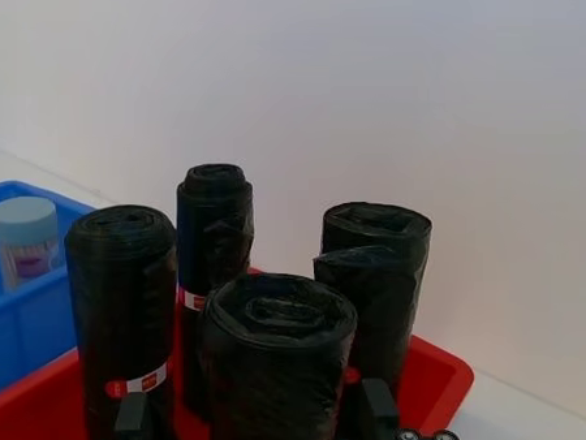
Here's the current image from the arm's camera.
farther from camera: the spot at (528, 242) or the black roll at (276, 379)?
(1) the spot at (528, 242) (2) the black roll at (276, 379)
1
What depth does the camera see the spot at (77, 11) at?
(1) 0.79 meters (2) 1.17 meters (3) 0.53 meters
3
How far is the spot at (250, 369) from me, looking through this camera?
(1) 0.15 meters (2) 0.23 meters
1
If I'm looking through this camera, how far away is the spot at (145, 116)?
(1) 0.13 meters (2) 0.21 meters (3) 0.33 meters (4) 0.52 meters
4
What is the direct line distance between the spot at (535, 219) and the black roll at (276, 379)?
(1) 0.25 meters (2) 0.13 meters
1
